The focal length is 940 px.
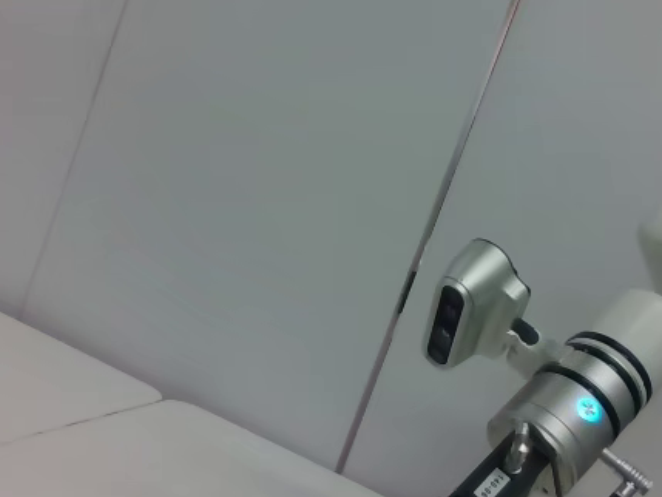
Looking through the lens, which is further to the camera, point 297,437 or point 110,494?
point 297,437

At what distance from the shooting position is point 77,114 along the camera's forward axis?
0.943m

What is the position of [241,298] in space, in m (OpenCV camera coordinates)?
(-0.085, 0.048, 0.894)

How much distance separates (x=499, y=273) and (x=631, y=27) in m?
0.286

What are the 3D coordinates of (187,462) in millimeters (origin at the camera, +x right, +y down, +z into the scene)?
(-113, 169, 746)

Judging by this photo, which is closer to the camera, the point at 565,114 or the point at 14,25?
the point at 565,114

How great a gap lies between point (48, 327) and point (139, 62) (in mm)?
285

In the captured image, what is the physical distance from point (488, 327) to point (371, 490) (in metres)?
0.261

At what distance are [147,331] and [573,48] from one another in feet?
1.559

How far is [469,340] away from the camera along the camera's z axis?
65.2 cm

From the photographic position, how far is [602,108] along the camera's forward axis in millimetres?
802

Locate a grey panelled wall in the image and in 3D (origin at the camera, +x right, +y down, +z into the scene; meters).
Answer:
(278, 82), at (-0.050, -0.157, 0.883)

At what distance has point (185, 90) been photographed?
0.910 metres

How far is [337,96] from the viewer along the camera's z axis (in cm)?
86.7

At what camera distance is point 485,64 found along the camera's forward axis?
829 mm

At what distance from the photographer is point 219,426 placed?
857mm

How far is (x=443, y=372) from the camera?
840 mm

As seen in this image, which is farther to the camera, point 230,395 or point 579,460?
point 230,395
